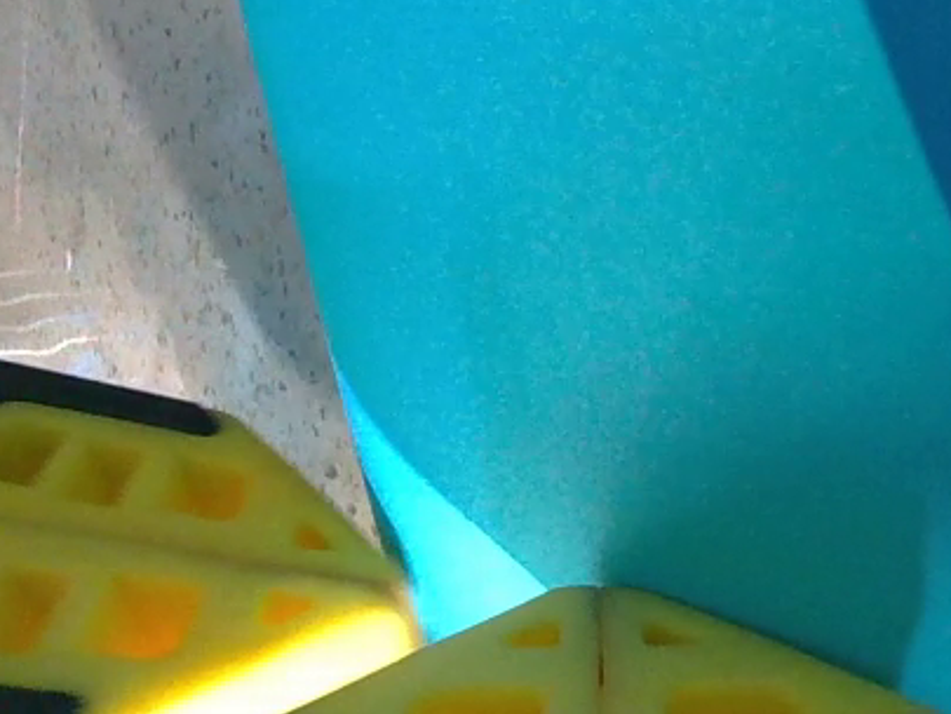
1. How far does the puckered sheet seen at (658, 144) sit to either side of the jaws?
0.2 inches to the right.
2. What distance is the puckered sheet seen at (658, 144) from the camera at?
3.3 inches.
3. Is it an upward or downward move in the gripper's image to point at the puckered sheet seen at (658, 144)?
Up.
